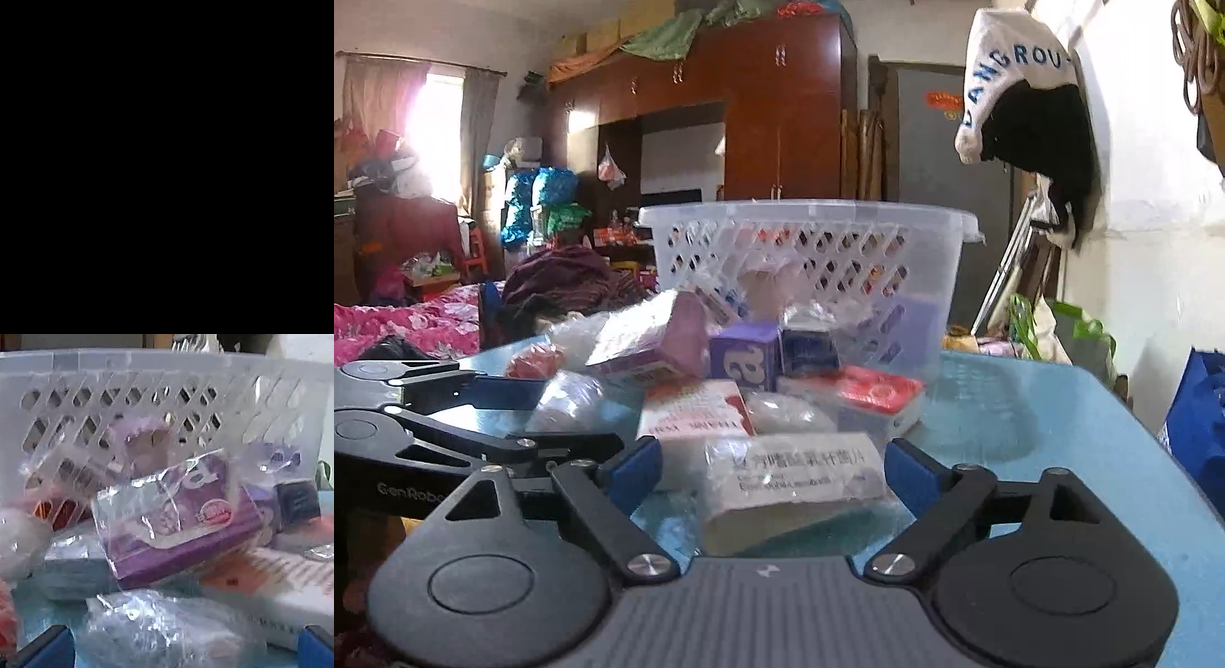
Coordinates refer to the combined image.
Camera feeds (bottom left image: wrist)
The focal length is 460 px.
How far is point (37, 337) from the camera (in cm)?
240.5
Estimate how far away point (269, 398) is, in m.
0.300
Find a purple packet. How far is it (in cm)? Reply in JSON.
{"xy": [179, 516], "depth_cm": 17.8}
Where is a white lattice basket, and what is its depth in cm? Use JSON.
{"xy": [148, 412], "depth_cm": 28.2}
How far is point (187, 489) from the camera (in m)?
0.184
